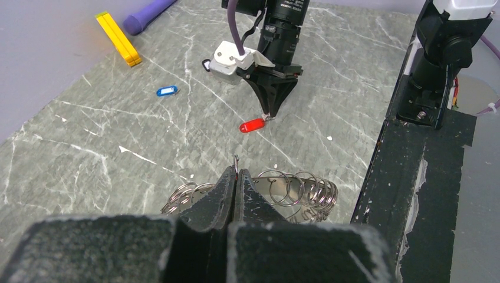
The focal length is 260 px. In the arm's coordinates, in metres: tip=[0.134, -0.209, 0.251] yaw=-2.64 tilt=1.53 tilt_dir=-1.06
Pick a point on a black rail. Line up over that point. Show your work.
Black rail: at (407, 177)
Where the gripper would land: (268, 263)
Gap right in the image ~ 0.212 m
Gap up in the image ~ 0.113 m
Image right, in the arm's axes = (cos(yaw), sin(yaw)) = (cos(-2.64), sin(-2.64)) = (-0.877, -0.481)
Image up, in the arm's axes = (-sin(yaw), cos(yaw)) = (0.481, -0.877)
Move = gap right * image right + gap up * image up = 0.212 * (-0.877, -0.481) + 0.113 * (0.481, -0.877) = (-0.132, -0.201) m
New position = tip + move = (0.134, -0.209) + (-0.132, -0.201) = (0.002, -0.410) m
Length of the move = sqrt((-0.132)**2 + (-0.201)**2) = 0.240 m
Lined up before moving (within 0.02 m)? 0.240 >= 0.02, so no
